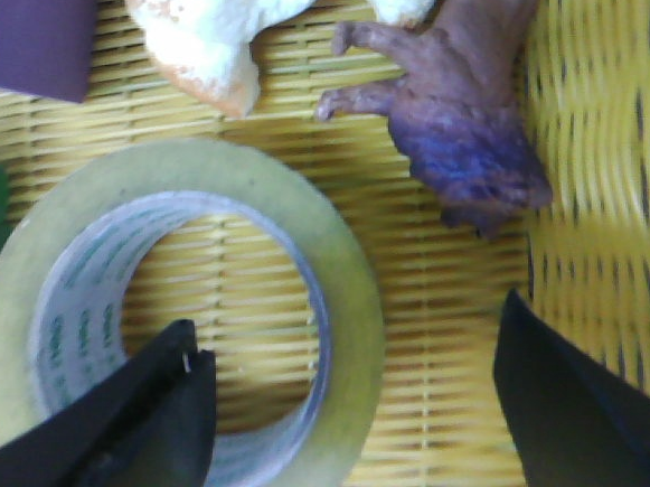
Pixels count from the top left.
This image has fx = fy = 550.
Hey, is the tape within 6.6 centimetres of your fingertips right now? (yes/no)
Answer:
No
